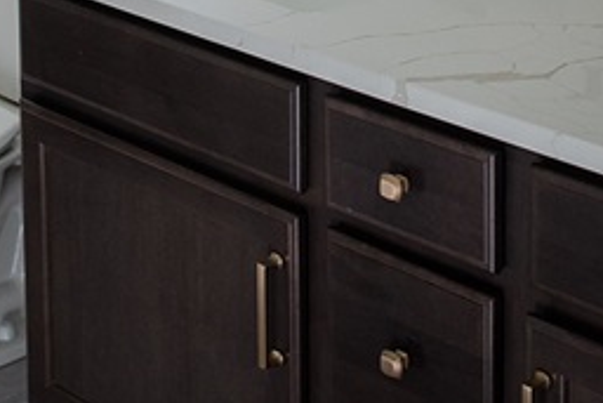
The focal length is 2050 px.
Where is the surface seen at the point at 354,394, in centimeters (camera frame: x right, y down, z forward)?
(6, 22, 238)

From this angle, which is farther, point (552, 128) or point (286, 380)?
point (286, 380)

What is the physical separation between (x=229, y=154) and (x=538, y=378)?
0.50 meters

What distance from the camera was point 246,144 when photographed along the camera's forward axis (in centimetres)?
239

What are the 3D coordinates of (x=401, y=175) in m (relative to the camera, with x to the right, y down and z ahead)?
(0.11, -0.03, 2.20)

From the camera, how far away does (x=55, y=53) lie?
2.63 m

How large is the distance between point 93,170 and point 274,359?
376 mm

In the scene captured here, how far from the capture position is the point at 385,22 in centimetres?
236

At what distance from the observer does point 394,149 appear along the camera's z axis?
2204 mm

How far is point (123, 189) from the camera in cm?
260

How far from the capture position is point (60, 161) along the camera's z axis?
8.86 feet

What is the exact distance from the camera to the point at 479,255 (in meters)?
2.14

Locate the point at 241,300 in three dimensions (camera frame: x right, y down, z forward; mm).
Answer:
(-73, 120, 2487)

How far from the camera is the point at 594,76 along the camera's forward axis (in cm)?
217

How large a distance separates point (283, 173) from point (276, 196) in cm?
5

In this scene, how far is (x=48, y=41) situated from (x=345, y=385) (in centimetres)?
62

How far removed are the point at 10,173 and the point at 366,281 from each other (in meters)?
1.16

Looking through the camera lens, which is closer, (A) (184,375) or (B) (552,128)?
(B) (552,128)

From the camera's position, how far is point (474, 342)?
2.19 metres

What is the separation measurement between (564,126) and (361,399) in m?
0.49
